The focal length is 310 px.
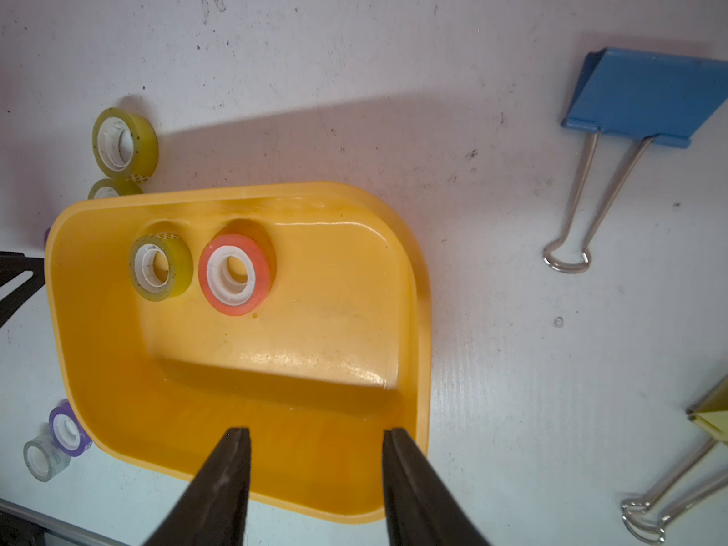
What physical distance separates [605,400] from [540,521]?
0.284 ft

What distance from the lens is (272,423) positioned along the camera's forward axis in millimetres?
220

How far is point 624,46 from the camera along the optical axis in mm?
167

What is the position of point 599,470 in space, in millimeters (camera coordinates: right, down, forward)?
(137, 109, 201)

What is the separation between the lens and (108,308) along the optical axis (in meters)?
0.218

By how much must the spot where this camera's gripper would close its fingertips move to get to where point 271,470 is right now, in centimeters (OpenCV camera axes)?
(-4.7, 6.6, 9.2)

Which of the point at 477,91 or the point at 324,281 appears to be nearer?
the point at 477,91

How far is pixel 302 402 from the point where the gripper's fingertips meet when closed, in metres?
0.146

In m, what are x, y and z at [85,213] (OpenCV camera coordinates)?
(-0.175, -0.035, 0.170)

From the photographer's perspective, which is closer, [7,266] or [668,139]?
[668,139]

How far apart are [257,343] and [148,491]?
0.212 meters

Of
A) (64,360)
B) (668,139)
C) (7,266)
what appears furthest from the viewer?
(7,266)

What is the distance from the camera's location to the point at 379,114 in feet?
0.625

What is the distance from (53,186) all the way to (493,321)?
38.2 cm

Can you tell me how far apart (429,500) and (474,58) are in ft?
0.643

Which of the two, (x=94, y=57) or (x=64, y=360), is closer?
(x=64, y=360)

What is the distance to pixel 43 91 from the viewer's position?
0.765ft

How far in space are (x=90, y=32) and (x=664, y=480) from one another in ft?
1.579

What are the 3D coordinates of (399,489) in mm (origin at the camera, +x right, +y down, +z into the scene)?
(8, 50, 78)

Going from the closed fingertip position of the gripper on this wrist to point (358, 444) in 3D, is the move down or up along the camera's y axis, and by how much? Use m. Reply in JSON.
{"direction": "down", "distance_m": 0.057}

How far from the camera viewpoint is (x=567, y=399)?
7.79 inches

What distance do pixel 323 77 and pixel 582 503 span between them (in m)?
0.294

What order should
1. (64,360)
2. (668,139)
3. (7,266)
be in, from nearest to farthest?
(668,139) < (64,360) < (7,266)

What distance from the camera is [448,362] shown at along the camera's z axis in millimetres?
207

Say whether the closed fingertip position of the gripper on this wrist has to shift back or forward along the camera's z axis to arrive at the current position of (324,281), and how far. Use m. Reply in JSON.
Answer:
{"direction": "forward", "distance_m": 0.117}

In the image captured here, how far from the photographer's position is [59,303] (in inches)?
7.25

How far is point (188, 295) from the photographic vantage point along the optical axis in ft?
0.768
